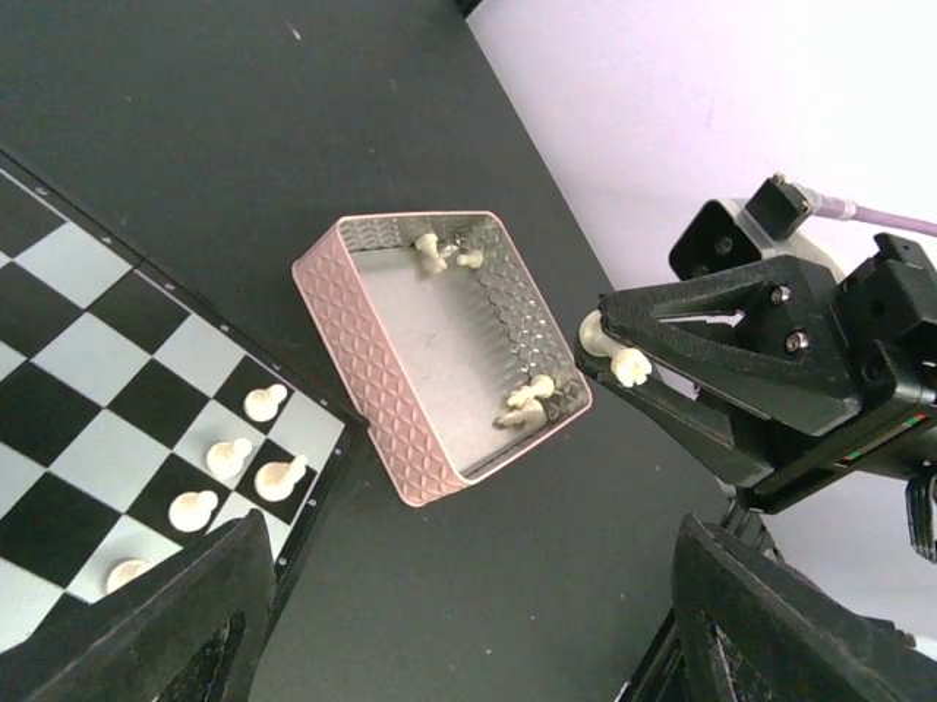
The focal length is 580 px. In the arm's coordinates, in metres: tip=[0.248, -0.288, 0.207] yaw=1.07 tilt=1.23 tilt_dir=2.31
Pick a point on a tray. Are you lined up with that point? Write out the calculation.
Tray: pixel (431, 351)
Where the gripper would land if it went straight down: (119, 676)
Error right in the image ≈ 0.128 m
Error up in the image ≈ 0.215 m
Image right, in the arm's axes = (cos(yaw), sin(yaw)) = (cos(1.07), sin(1.07)) = (0.480, 0.877)
Image up, in the arm's axes = (-sin(yaw), cos(yaw)) = (-0.877, 0.480)
Move = error right × image right + error up × image up = 0.128 × (0.480, 0.877) + 0.215 × (-0.877, 0.480) = (-0.127, 0.215) m
New position = tip + move = (0.248, -0.288) + (-0.127, 0.215) = (0.121, -0.073) m
Distance to move = √((-0.127)² + 0.215²) = 0.250 m
Lined up (within 0.02 m)? 0.250 ≥ 0.02, so no
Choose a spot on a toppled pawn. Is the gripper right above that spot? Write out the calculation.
Toppled pawn: pixel (261, 402)
Where the gripper would land if it went straight down: (119, 676)
Error right in the image ≈ 0.016 m
Error up in the image ≈ 0.115 m
Image right, in the arm's axes = (cos(yaw), sin(yaw)) = (cos(1.07), sin(1.07)) = (0.480, 0.877)
Image up, in the arm's axes = (-sin(yaw), cos(yaw)) = (-0.877, 0.480)
Move = error right × image right + error up × image up = 0.016 × (0.480, 0.877) + 0.115 × (-0.877, 0.480) = (-0.093, 0.069) m
New position = tip + move = (0.248, -0.288) + (-0.093, 0.069) = (0.155, -0.219) m
Distance to move = √((-0.093)² + 0.069²) = 0.116 m
Lined up (within 0.02 m)? 0.116 ≥ 0.02, so no
